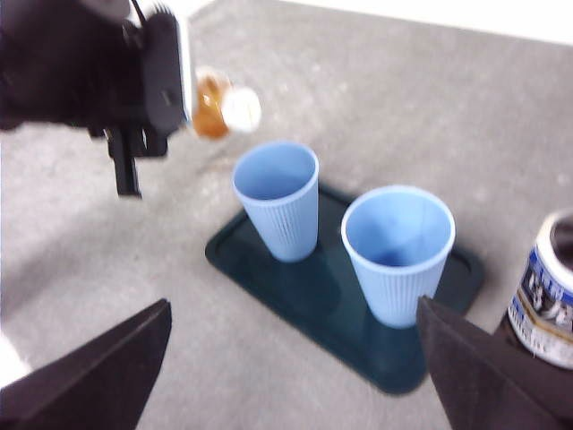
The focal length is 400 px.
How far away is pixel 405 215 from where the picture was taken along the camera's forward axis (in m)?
0.351

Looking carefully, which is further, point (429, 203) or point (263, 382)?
point (263, 382)

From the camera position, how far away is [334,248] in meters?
0.440

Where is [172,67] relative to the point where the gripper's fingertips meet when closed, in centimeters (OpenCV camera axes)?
(-7.5, -11.9, 12.3)

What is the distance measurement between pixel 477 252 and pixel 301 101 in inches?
14.32

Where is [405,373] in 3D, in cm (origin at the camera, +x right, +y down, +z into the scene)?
(9.4, 13.5, 34.3)

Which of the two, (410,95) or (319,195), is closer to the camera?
(319,195)

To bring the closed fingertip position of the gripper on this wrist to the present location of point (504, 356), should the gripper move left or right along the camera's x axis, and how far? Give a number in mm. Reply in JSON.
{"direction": "right", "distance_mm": 43}

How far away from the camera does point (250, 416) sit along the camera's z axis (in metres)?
0.347

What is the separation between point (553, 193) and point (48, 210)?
64.7 cm

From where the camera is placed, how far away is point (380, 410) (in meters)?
0.331

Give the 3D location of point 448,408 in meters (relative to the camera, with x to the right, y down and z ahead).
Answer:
(0.039, 0.049, 0.103)

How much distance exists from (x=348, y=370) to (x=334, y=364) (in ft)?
0.045

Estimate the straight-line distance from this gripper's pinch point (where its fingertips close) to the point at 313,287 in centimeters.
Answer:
29.4

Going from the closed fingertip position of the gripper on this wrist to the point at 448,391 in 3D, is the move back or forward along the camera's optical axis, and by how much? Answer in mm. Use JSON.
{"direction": "back", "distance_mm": 21}

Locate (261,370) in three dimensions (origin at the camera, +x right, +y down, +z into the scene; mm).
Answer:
(-29, 144, 371)

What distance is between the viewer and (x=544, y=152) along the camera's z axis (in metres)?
0.479

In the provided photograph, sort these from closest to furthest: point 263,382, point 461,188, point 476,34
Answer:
point 263,382 < point 461,188 < point 476,34

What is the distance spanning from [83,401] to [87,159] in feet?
2.119

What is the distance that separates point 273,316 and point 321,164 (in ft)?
0.733

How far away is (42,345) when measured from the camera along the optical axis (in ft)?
1.415

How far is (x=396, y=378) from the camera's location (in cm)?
34.1

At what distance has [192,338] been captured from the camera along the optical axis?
405 mm

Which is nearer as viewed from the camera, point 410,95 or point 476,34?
point 410,95

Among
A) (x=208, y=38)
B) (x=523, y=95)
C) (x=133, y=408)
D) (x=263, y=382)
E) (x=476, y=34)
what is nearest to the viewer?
(x=133, y=408)

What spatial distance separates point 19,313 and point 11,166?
12.81 inches

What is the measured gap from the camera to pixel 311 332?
1.248ft
